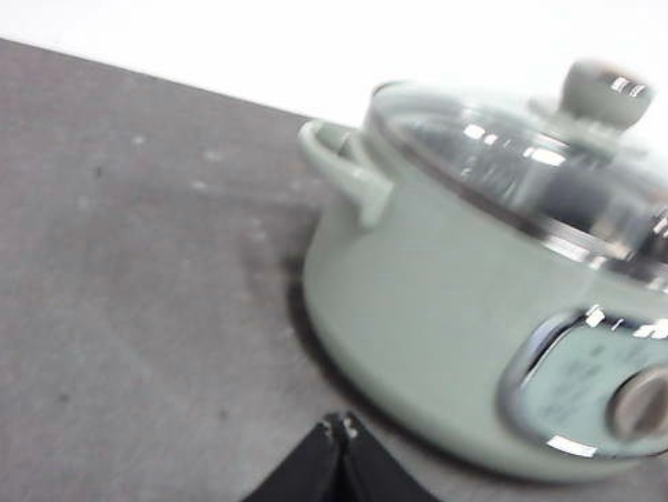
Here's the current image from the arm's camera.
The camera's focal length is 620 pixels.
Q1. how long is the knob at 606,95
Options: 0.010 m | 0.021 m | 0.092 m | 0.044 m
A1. 0.044 m

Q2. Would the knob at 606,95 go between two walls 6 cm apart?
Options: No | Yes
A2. Yes

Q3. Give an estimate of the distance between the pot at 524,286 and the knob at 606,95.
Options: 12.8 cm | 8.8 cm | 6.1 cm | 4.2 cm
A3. 12.8 cm

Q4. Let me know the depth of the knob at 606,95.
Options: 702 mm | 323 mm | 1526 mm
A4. 323 mm

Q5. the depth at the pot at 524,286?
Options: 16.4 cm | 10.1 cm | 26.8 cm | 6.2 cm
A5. 26.8 cm

